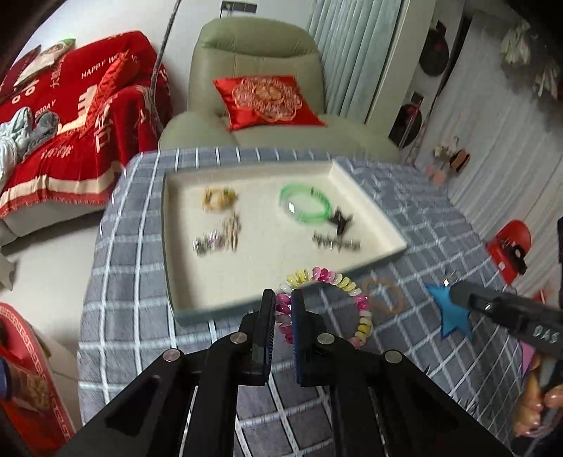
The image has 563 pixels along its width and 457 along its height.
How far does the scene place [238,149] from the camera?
0.396m

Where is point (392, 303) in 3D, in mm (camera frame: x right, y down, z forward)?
(131, 76, 231)

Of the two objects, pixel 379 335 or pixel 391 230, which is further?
pixel 391 230

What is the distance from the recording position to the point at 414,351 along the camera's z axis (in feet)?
0.628

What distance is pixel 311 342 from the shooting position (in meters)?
0.077

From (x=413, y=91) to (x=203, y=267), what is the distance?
208.2 centimetres

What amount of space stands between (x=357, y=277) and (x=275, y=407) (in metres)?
0.170

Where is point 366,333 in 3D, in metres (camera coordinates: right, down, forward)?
(0.054, 0.061, 0.127)

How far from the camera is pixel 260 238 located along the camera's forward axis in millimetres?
254

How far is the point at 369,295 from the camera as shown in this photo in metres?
0.234

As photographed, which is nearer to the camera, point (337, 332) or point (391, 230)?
point (337, 332)

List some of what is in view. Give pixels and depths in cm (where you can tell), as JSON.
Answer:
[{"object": "armchair", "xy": [253, 53]}, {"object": "cream-lined tray", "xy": [267, 267], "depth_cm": 23.1}]

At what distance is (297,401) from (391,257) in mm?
197

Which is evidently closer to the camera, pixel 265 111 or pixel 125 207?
pixel 125 207

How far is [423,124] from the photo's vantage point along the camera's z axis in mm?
1727

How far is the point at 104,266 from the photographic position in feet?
0.594

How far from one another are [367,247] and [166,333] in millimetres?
263

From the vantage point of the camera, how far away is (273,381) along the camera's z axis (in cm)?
15.7
